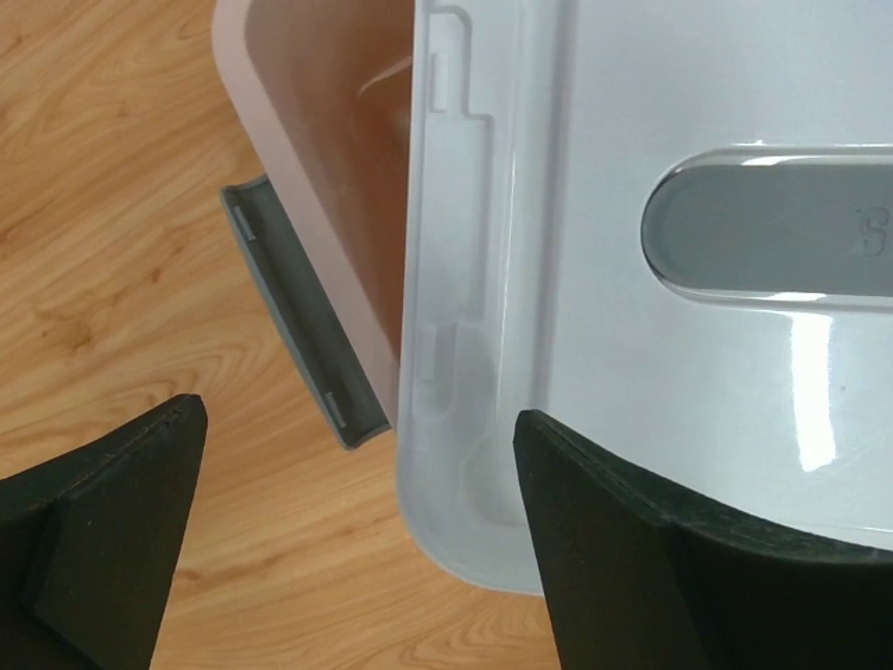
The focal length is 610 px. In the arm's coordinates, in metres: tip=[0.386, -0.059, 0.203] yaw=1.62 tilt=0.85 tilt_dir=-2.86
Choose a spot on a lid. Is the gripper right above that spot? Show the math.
Lid: pixel (676, 244)
Spot straight below the gripper: (389, 396)
Error right in the image ≈ 0.077 m
Error up in the image ≈ 0.045 m
Image right, in the arm's axes = (cos(yaw), sin(yaw)) = (cos(1.62), sin(1.62)) = (-0.049, 0.999)
Image up, in the arm's axes = (-sin(yaw), cos(yaw)) = (-0.999, -0.049)
Move = error right * image right + error up * image up = 0.077 * (-0.049, 0.999) + 0.045 * (-0.999, -0.049) = (-0.049, 0.075) m
Target = tip + move = (0.386, -0.059) + (-0.049, 0.075) = (0.337, 0.016) m
Length of the move = sqrt((-0.049)^2 + 0.075^2) = 0.090 m
Lined up (within 0.02 m)? 0.090 >= 0.02, so no
